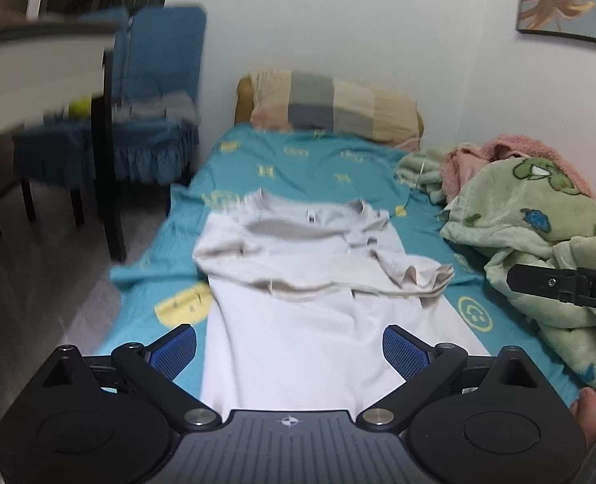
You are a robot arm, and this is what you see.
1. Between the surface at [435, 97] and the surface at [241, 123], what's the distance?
97.2cm
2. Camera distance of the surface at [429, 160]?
89.0cm
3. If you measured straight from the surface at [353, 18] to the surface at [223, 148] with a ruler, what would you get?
92.4cm
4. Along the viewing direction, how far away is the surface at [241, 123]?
112.4cm
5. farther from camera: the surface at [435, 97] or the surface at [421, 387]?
the surface at [435, 97]
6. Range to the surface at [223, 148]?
84.7cm
